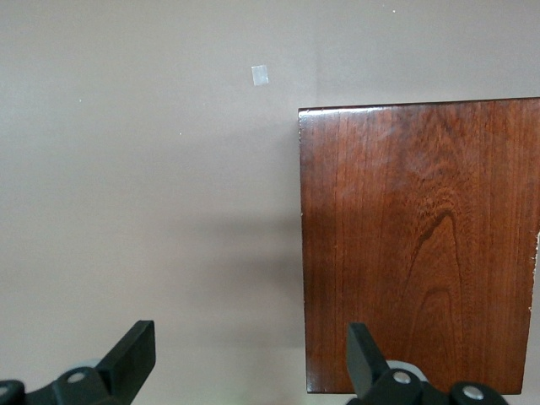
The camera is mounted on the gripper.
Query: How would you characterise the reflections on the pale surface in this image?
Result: The pale surface shows soft, blurred reflections and shading rather than sharp ones.
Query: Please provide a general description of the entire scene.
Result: A reddish-brown object with a visible wood grain rests on a plain, pale surface at the right of the view. A small, whitish square piece lies on the surface near the top. The two black fingers of a gripper are visible along the bottom edge.
Query: Along the viewing direction, how far away is the point at <444, 262>? Roughly is fine.
Result: Roughly 359 mm from the viewpoint.
Query: Between the dark wooden box at <422, 244> and the point at <74, 256>, which is at greater depth?
Result: It would be the point at <74, 256>.
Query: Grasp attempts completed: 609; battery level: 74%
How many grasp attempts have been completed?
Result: A total of 609 grasp attempts have been completed.
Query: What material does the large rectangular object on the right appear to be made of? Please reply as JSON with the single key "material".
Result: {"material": "wood"}
